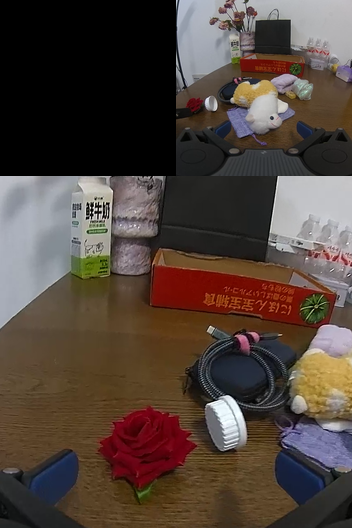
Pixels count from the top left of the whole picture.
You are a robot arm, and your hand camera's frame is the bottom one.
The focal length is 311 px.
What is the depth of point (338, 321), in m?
0.577
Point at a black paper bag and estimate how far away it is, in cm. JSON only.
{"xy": [218, 208], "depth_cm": 62.0}
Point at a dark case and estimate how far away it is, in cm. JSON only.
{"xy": [243, 367], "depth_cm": 29.1}
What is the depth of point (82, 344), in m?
0.358
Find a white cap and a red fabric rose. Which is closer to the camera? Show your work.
White cap: at (227, 417), depth: about 20.8 cm
Red fabric rose: at (146, 447), depth: about 18.3 cm
Compare the depths: 18.3 < 20.8
Answer: red fabric rose
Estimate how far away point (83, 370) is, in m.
0.306
